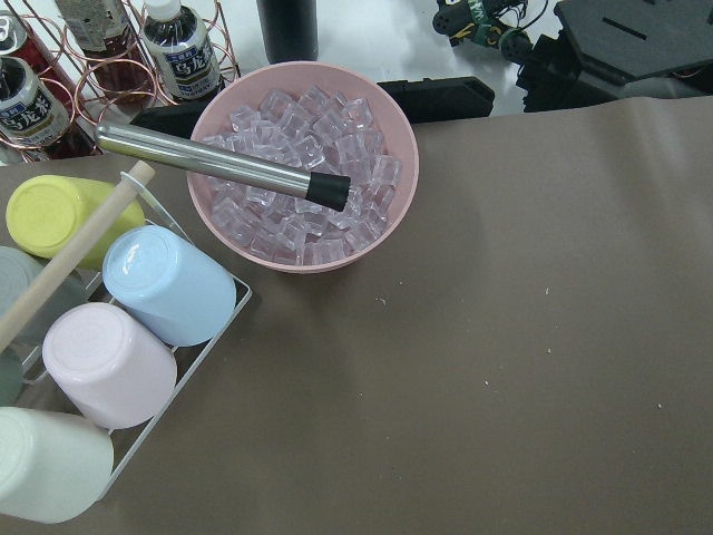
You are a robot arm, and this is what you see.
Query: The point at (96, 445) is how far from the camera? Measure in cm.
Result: 36.5 centimeters.
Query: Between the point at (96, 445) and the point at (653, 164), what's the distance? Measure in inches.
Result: 23.3 inches.
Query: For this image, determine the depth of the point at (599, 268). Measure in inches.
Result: 20.7 inches.
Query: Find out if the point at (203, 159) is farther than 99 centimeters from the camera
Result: No.
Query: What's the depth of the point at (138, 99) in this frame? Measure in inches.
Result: 25.6 inches.
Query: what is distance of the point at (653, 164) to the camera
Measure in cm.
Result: 56.1 centimeters.
